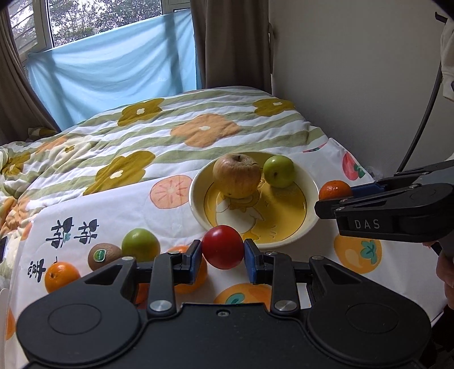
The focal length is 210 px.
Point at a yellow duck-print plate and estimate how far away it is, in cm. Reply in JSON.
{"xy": [275, 217], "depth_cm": 31.1}
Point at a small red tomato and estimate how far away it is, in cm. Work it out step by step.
Position in the image: (223, 247)
Edge pixels: (213, 227), (232, 267)
Size in pixels = sqrt((232 - 213)**2 + (267 - 227)**2) = 44 px
True size ~ 3.2 cm
Depth = focal length * true size / size in pixels = 210 * 3.2 / 44 = 15.3 cm
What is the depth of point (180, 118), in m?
0.968
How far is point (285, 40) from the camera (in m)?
1.006
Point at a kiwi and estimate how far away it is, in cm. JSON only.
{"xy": [101, 254], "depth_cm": 23.9}
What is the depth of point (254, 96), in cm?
112.8
